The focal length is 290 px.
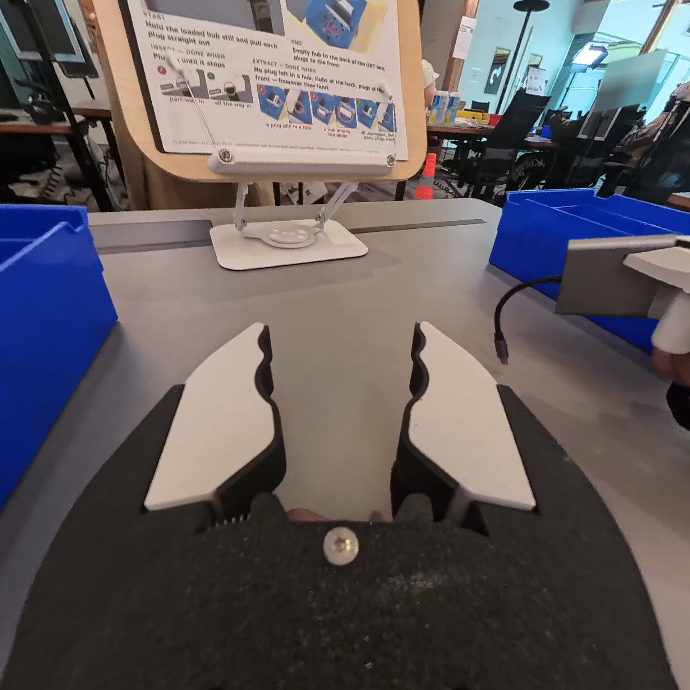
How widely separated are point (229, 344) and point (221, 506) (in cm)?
6.0

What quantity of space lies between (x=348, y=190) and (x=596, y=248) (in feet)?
1.018

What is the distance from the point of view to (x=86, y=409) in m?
0.210

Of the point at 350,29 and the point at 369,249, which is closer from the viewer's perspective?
the point at 350,29

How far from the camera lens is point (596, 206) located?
48.2 cm

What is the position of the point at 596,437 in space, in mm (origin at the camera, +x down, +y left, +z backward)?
(73, -198, -228)

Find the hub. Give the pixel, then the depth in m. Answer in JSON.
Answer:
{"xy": [605, 278], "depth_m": 0.198}

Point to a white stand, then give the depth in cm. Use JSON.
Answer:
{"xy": [287, 242], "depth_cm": 44.3}

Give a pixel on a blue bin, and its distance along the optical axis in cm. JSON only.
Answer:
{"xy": [48, 317], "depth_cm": 18.9}

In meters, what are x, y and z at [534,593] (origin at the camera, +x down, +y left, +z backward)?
(0.038, -0.029, -0.044)

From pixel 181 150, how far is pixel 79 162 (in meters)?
2.275

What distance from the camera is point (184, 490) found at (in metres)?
0.061

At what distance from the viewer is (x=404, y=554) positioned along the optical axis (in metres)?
0.048

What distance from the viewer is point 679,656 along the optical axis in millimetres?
136

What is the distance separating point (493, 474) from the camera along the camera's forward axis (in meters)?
0.064

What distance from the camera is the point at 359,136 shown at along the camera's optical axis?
0.347 metres

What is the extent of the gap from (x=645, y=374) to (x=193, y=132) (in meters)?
0.505

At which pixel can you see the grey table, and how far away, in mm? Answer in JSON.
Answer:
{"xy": [336, 298], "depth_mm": 352}

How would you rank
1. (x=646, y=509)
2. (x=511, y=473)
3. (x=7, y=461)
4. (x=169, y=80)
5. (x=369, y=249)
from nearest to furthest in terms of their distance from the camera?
1. (x=511, y=473)
2. (x=7, y=461)
3. (x=646, y=509)
4. (x=169, y=80)
5. (x=369, y=249)

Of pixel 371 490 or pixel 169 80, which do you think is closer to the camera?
pixel 371 490

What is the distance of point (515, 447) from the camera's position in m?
0.070
